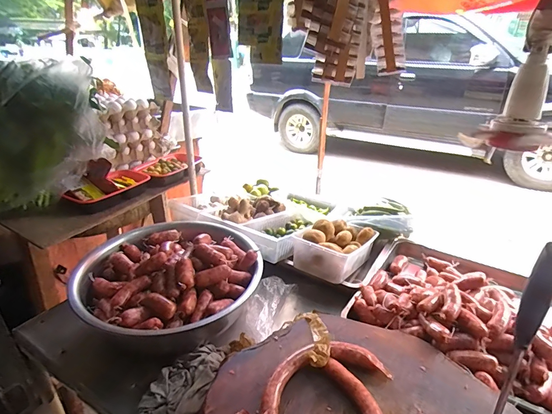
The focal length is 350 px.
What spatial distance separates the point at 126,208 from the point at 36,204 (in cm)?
20.3

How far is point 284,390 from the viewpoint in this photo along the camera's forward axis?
0.493 metres

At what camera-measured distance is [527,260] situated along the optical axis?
2.167 m

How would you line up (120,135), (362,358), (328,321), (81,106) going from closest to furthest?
1. (362,358)
2. (328,321)
3. (81,106)
4. (120,135)

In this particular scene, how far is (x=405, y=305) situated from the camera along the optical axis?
675mm

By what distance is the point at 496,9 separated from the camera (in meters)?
1.434

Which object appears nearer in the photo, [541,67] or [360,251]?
[541,67]

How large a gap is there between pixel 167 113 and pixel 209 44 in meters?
0.719

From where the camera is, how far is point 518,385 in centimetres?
55.1

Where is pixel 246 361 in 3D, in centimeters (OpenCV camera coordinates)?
(-4.6, 23.8, 53.6)

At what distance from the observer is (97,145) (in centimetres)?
79.9

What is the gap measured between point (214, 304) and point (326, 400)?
252 mm

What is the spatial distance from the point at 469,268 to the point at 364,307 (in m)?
0.353

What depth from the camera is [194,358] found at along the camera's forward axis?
62.6 cm

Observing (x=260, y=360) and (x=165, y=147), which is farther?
(x=165, y=147)

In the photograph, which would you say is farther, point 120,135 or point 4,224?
point 120,135

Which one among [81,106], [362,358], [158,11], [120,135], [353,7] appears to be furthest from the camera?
[120,135]

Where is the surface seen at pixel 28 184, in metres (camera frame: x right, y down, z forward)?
(-0.575, -0.053, 0.807)

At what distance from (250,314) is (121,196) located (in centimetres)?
47.0

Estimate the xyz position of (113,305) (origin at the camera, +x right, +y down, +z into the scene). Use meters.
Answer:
(-0.293, 0.178, 0.626)

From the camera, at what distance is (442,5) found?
1.465 meters

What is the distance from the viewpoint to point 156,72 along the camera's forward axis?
3.096 ft

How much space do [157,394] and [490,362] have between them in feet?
1.774
